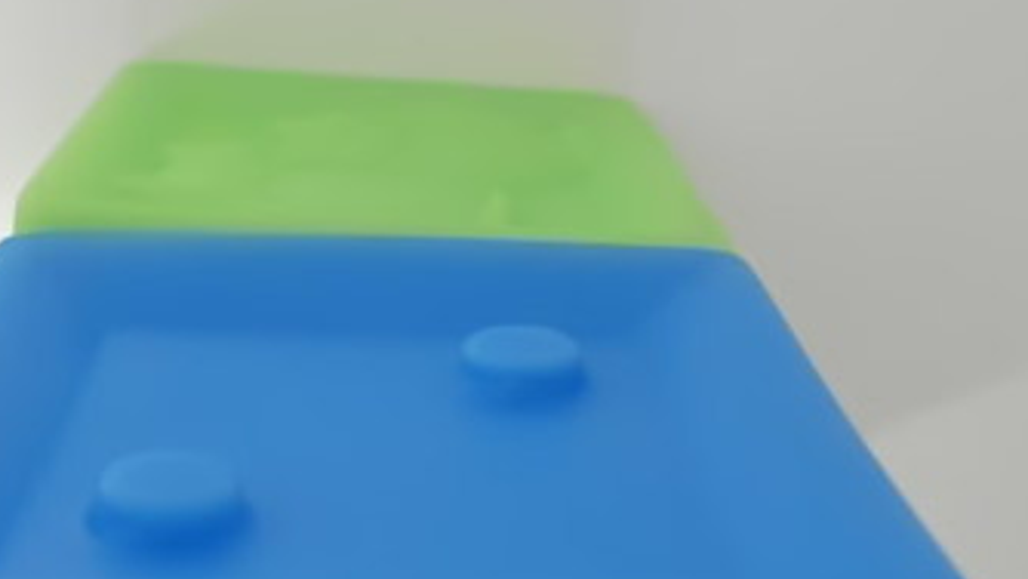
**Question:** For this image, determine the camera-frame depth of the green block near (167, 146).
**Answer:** It's about 13.1 centimeters away.

